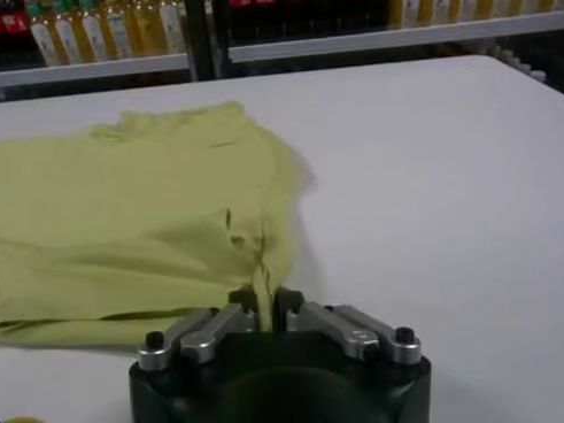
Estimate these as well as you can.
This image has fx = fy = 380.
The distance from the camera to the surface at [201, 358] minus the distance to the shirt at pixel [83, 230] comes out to -15.4 cm.
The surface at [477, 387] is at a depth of 19.2 cm.
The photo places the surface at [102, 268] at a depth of 25.8 cm.
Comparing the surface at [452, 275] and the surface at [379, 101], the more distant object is the surface at [379, 101].
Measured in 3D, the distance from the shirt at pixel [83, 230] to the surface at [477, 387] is 29.2 cm.
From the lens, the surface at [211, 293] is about 25.4 cm away.
